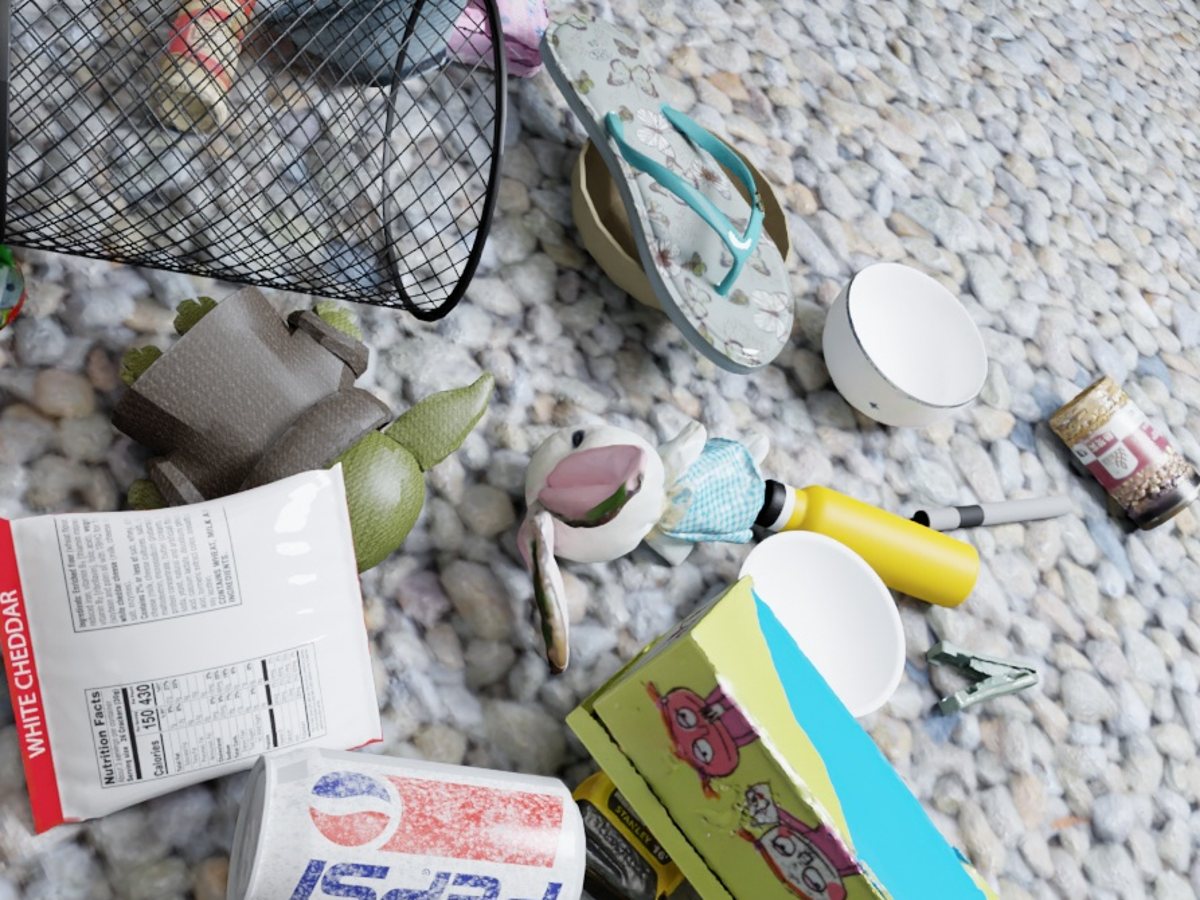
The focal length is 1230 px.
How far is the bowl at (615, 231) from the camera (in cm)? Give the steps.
Opposite edges: (573, 223), (787, 223)
True size across the view ≈ 13.8 cm
Size in the image = 787 - 573 = 214 px
Depth = focal length × true size / size in the image = 1230 × 13.8 / 214 = 79.3 cm
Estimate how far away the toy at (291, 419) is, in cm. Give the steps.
Opposite edges: (124, 357), (462, 444)
True size across the view ≈ 16.6 cm
Size in the image = √((462 - 124)² + (444 - 357)²) = 349 px
Depth = focal length × true size / size in the image = 1230 × 16.6 / 349 = 58.5 cm
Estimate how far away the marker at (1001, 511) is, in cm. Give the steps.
Opposite edges: (917, 522), (1071, 504)
True size across the view ≈ 10.5 cm
Size in the image = √((1071 - 917)² + (522 - 504)²) = 155 px
Depth = focal length × true size / size in the image = 1230 × 10.5 / 155 = 83.3 cm
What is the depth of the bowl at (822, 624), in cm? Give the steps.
Opposite edges: (769, 536), (894, 691)
True size across the view ≈ 11.3 cm
Size in the image = √((894 - 769)² + (691 - 536)²) = 199 px
Depth = focal length × true size / size in the image = 1230 × 11.3 / 199 = 69.8 cm
